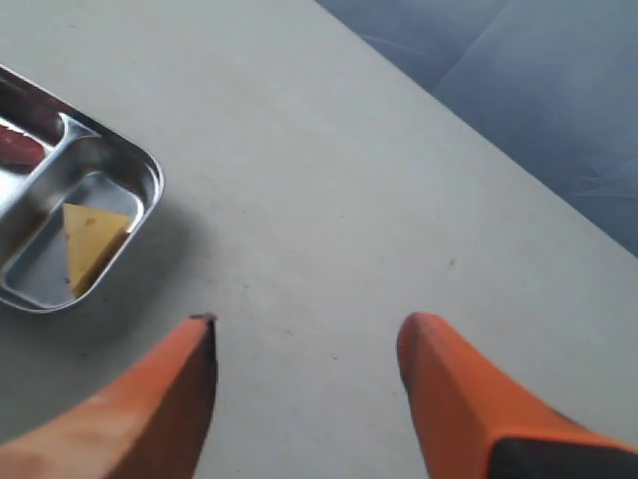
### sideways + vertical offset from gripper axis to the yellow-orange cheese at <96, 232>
You'd move 17.1 cm to the left and 7.4 cm down.

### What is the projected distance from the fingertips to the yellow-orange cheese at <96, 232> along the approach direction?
Looks like 26.3 cm.

